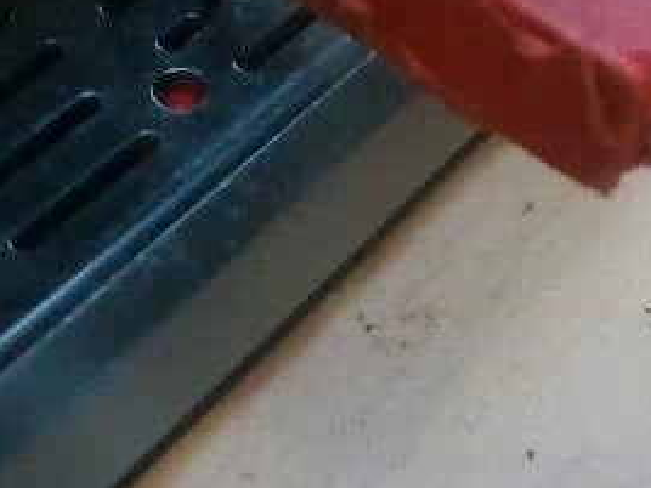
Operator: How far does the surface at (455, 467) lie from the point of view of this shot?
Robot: approx. 31 cm
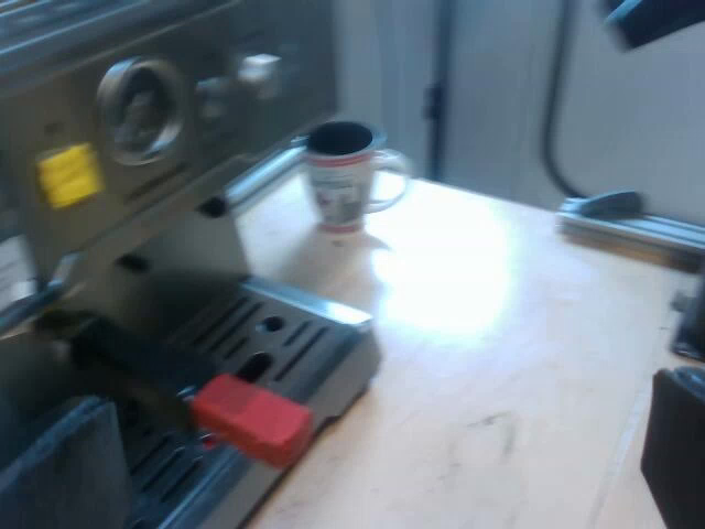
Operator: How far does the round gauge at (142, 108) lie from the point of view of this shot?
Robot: approx. 28 cm
